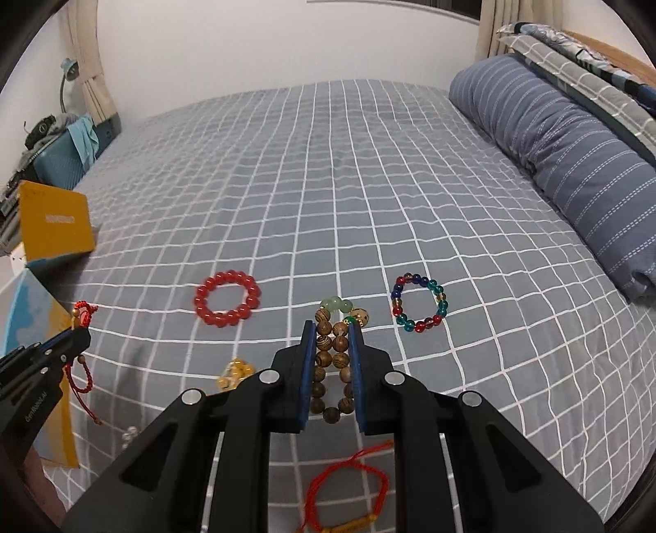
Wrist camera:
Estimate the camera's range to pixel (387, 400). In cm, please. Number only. 6.7
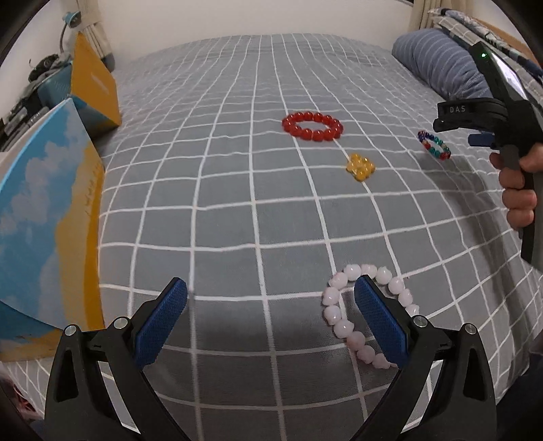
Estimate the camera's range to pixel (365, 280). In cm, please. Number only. 10.2
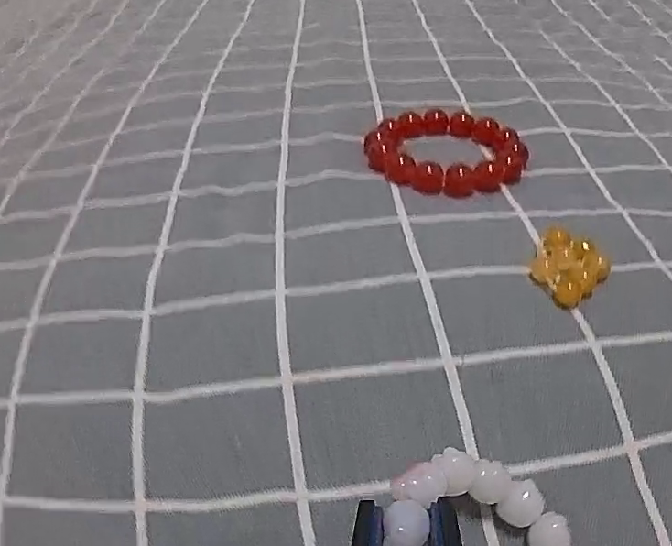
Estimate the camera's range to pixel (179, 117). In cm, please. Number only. 30.9
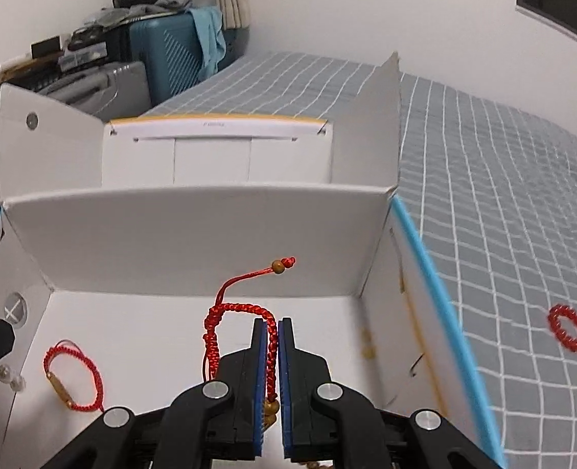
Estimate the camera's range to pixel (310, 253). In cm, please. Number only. 25.3
